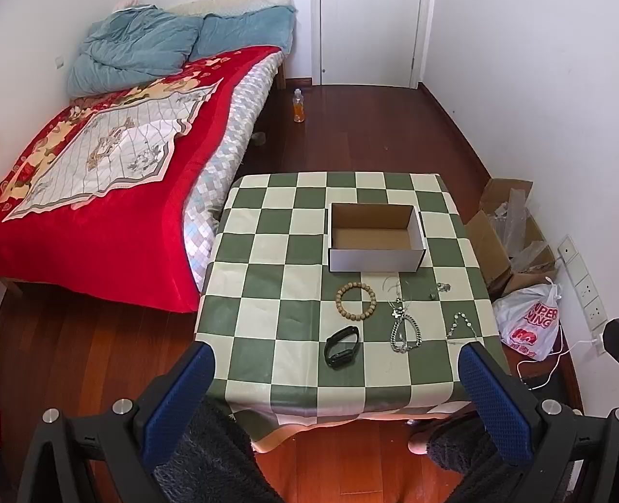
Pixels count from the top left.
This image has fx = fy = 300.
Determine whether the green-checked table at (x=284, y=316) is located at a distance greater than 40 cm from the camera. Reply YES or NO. YES
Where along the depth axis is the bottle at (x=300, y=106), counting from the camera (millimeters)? approximately 1778 mm
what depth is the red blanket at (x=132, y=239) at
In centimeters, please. approximately 65 cm
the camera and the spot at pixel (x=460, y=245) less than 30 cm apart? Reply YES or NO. NO
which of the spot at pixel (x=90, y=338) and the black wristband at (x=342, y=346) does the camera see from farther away the spot at pixel (x=90, y=338)
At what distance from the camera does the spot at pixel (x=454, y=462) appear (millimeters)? approximately 448 mm
